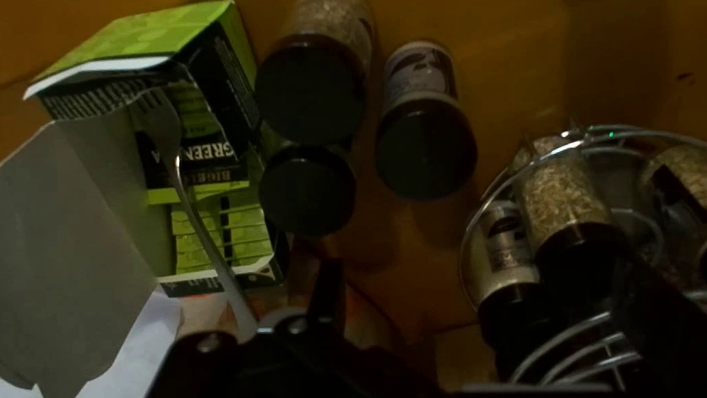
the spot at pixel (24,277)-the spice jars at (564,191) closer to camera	The spot at pixel (24,277).
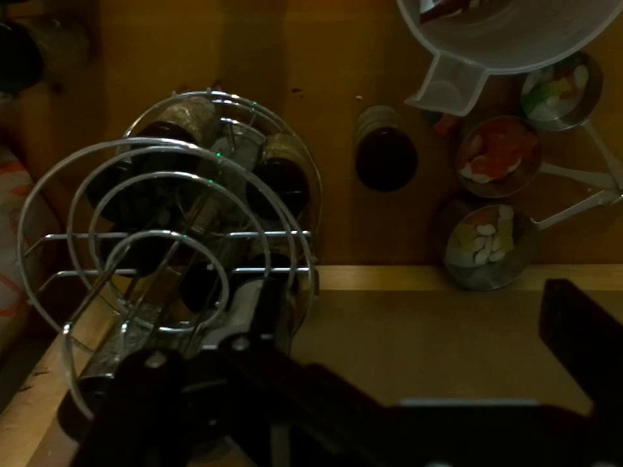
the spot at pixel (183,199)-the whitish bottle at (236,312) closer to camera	The whitish bottle at (236,312).
